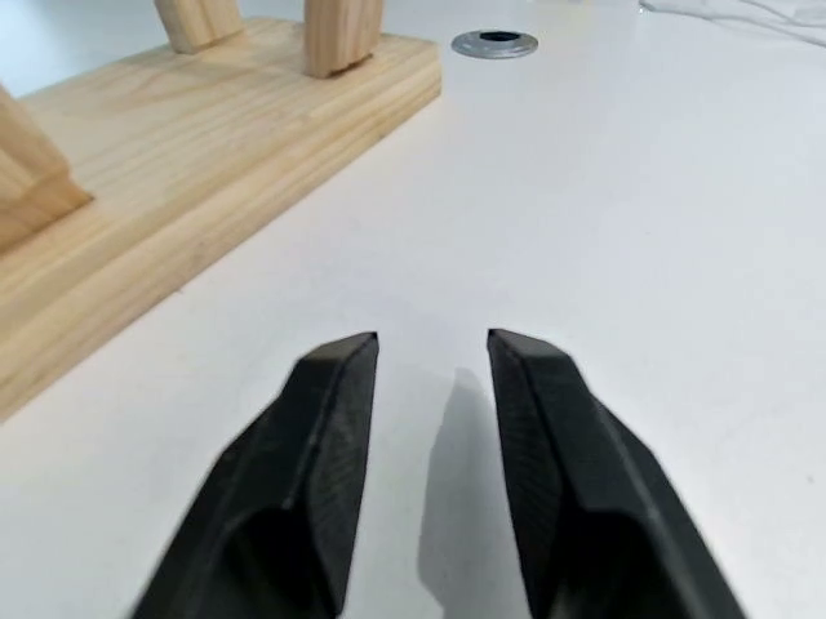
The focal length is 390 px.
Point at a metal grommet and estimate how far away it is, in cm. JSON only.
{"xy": [497, 44], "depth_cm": 27.1}
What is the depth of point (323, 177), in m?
0.173
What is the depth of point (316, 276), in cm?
13.4
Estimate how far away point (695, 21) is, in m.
0.310
